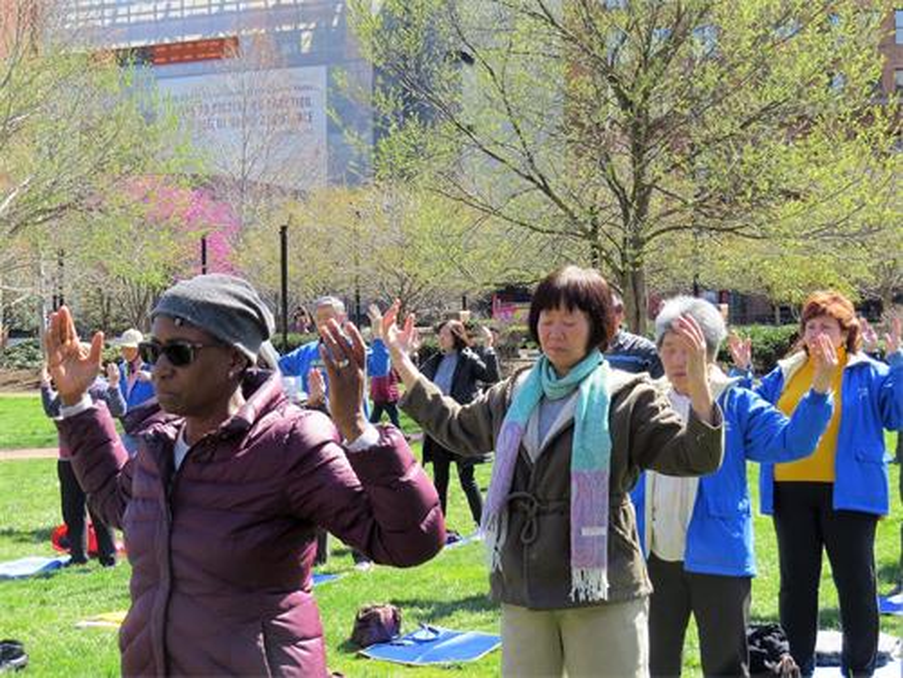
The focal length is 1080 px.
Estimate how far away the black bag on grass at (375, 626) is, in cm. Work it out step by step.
Endpoints: (352, 627), (401, 627)
True size ≈ 27.4 cm
Size in pixels = 401 − 352 = 49 px
Distance from the camera = focal length × true size ÷ size in pixels = 1080 × 27.4 ÷ 49 = 603.9 cm
